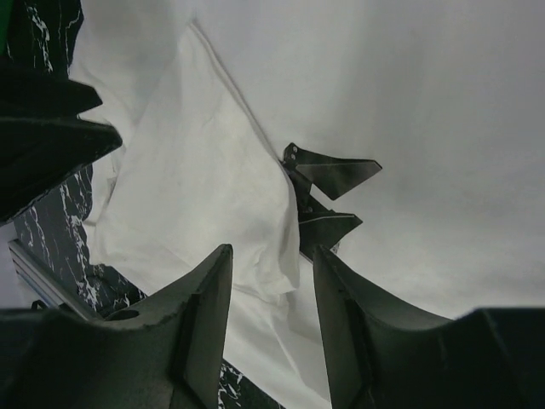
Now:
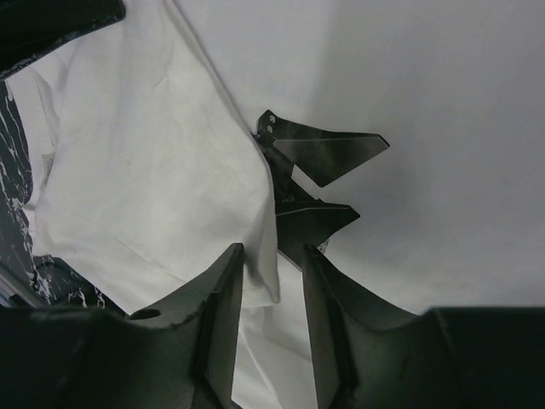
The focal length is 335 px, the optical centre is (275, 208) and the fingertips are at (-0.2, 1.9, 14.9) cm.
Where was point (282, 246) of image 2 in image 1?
[303, 248]
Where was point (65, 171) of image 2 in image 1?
[125, 192]
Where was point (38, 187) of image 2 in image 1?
[100, 206]
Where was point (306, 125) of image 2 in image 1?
[321, 154]
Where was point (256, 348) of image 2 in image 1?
[283, 336]
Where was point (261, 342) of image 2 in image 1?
[287, 330]
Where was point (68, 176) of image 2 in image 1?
[127, 196]
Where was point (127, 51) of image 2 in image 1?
[183, 99]
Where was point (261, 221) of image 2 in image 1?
[284, 228]
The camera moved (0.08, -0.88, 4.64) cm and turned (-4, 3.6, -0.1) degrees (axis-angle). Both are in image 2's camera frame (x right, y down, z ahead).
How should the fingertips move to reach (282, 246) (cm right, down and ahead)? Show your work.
Same point in image 1: (303, 248)
Lens distortion: small
With the camera's turn undone = (303, 248) rotated by (4, -3.6, 0.1) degrees = (282, 224)
Disparity in y = 224 - 246 = -22 px
Pixels from centre = 224 - 208 = 16 px
Depth = (focal length * move down - pixels from centre * move ahead) / disparity = (335 * (-0.88) - 16 * 4.64) / (-22) = (-294.8 - 74.24) / (-22) = -369.04 / (-22) = 16.8 cm
Right of the camera = (x - centre x) * depth / focal length = (282 - 275) * 16.8 / 335 = 0.4 cm
Down from the camera = (y - centre y) * depth / focal length = (246 - 208) * 16.8 / 335 = 1.9 cm
From the fingertips = (right, down, depth) - fingertips = (0.4, 1.9, 16.8) - (-0.2, 1.9, 14.9) = (0.6, 0.0, 1.9) cm
Would closing now pinch that exact spot? maybe
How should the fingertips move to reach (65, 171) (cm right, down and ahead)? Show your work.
Same point in image 1: (125, 192)
Lens distortion: small
With the camera's turn undone = (125, 192) rotated by (4, -3.6, 0.1) degrees = (98, 167)
Disparity in x = 98 - 65 = 33 px
Pixels from centre = 98 - 275 = -177 px
Depth = (focal length * move right - pixels from centre * move ahead) / disparity = (335 * 0.08 - (-177) * 4.64) / 33 = (26.8 - (-821.28)) / 33 = 848.08 / 33 = 25.7 cm
Right of the camera ~ -16.3 cm
Down from the camera ~ -2.8 cm
From the fingertips = (right, down, depth) - fingertips = (-16.3, -2.8, 25.7) - (-0.2, 1.9, 14.9) = (-16.1, -4.7, 10.8) cm
Would closing now pinch that exact spot? no
